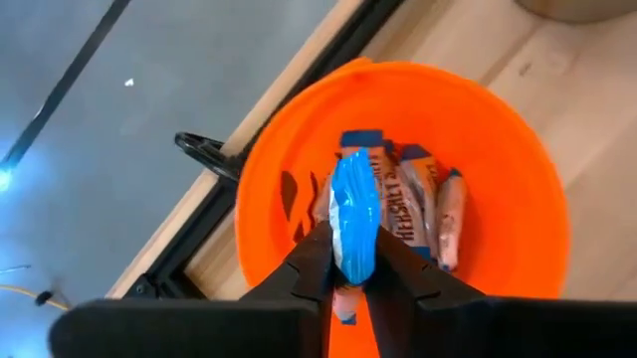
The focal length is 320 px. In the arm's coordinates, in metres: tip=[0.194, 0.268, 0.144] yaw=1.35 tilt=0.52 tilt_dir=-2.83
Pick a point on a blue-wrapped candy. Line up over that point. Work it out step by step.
Blue-wrapped candy: pixel (356, 221)
Where the gripper would land: (387, 222)
Offset right in the picture ≈ 0.008 m, after correcting for the viewing angle (in raw pixels, the point is left of the landing spot)
Offset up in the picture ≈ 0.006 m
Picture right, in the arm's axes = (cos(yaw), sin(yaw)) = (cos(1.35), sin(1.35)) = (0.219, 0.976)
Picture up, in the arm's axes = (-sin(yaw), cos(yaw)) = (-0.976, 0.219)
Move = offset right × picture right + offset up × picture up = 0.008 × (0.219, 0.976) + 0.006 × (-0.976, 0.219) = (-0.004, 0.009) m
Target = tip + move = (0.194, 0.268) + (-0.004, 0.009) = (0.190, 0.277) m
Distance to move = √((-0.004)² + 0.009²) = 0.010 m
Already lined up (within 0.02 m)? 0.010 < 0.02, so yes
